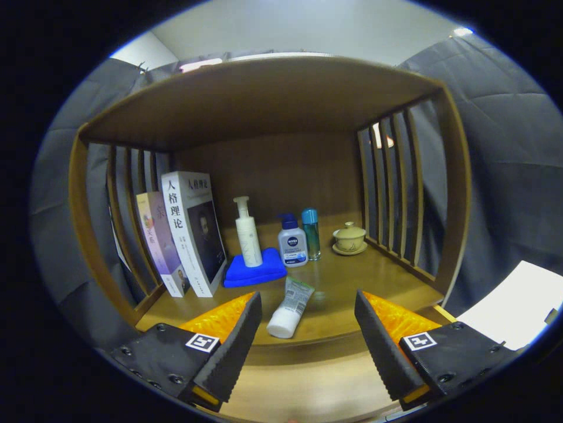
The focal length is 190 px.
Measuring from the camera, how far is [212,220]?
0.419m

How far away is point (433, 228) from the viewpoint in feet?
2.429

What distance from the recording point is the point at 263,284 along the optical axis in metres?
0.356

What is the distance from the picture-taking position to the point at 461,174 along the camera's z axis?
0.159 meters

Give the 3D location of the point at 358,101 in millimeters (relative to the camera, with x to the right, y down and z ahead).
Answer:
(128, -230, 272)

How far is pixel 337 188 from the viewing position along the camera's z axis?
0.529 meters

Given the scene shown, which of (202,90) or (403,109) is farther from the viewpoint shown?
(403,109)

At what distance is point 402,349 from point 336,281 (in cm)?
29.7

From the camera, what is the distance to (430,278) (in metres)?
0.237

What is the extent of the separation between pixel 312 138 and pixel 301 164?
3.79 inches

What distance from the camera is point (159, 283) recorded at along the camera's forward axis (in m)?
0.331

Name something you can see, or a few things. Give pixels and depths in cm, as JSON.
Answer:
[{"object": "squeeze tube", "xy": [290, 308], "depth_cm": 22.3}, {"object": "white pump bottle", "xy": [247, 232], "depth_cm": 40.9}, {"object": "wooden countertop", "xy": [342, 282], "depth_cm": 32.6}, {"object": "blue-capped bottle", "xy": [291, 241], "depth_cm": 40.6}, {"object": "lidded teacup", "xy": [349, 238], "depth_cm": 42.9}, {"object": "folded blue cloth", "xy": [255, 272], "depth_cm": 37.1}]

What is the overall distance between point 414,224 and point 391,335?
29.0 centimetres

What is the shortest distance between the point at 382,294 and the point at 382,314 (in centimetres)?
21.5

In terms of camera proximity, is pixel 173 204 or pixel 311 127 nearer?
pixel 173 204

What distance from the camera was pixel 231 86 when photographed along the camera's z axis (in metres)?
0.203

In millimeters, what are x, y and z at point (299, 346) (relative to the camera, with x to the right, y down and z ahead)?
(14, 200, 189)

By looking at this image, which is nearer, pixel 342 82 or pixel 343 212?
pixel 342 82
